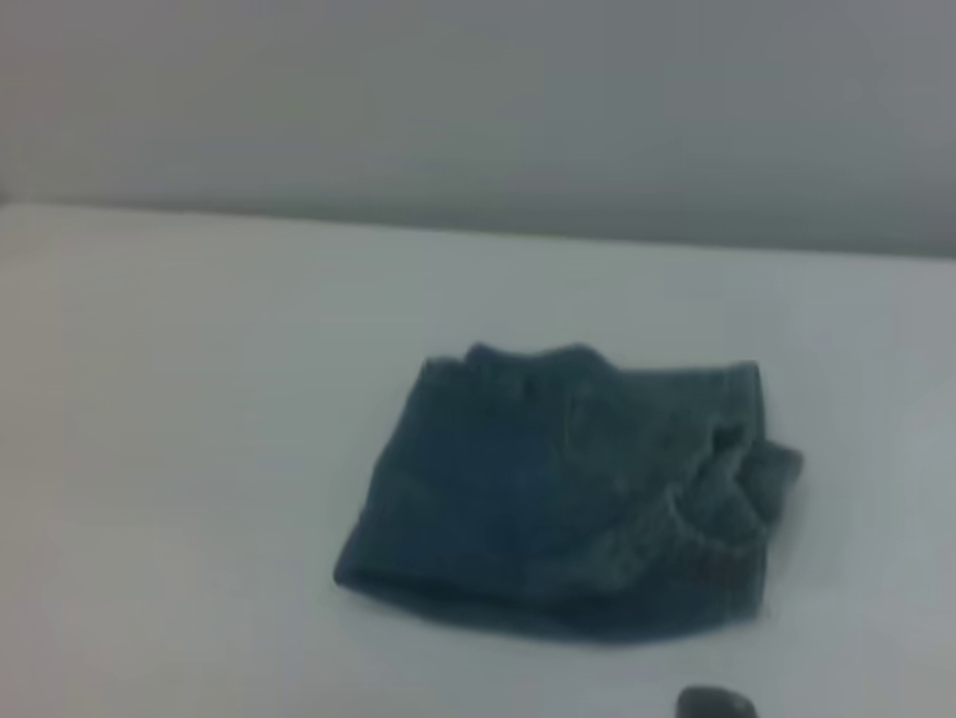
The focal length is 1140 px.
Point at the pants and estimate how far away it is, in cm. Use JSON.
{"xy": [572, 495], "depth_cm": 68.9}
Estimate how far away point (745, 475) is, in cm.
64.5
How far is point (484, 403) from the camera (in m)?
0.767
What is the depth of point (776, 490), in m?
0.645
